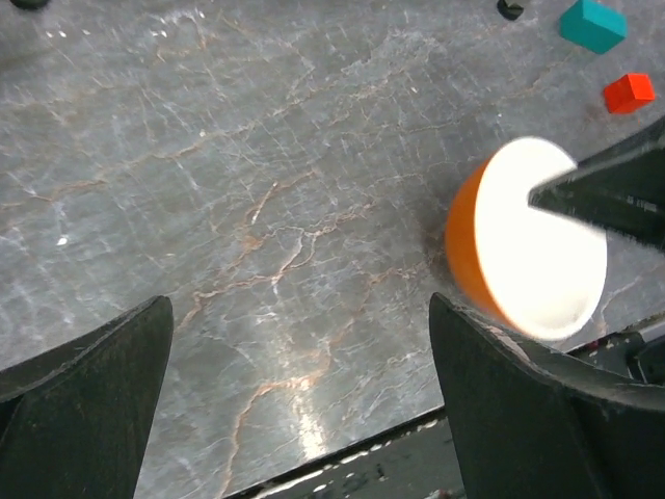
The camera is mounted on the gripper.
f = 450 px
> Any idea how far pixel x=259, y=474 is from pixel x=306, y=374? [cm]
6.1 cm
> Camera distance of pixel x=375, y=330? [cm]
29.4 cm
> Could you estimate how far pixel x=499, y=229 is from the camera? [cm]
31.0 cm
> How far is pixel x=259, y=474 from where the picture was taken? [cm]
24.8 cm
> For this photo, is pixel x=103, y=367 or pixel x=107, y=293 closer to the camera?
Pixel x=103, y=367
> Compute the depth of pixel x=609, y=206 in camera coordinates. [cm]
28.1 cm
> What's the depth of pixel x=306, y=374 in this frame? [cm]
27.1 cm
